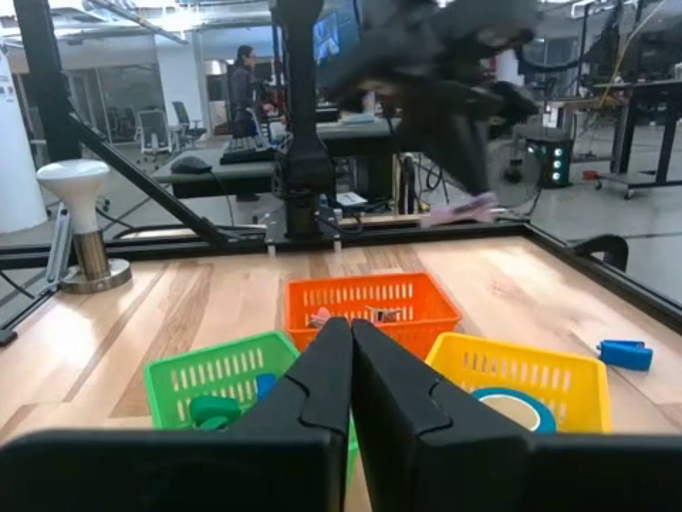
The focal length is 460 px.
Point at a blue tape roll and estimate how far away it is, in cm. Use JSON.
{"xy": [522, 397], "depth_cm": 32.9}
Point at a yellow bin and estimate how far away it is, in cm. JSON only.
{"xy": [563, 377], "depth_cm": 32.8}
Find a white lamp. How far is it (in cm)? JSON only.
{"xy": [70, 178], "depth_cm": 59.6}
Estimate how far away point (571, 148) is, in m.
3.529
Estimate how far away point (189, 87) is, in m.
4.008
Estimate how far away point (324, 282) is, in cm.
48.6
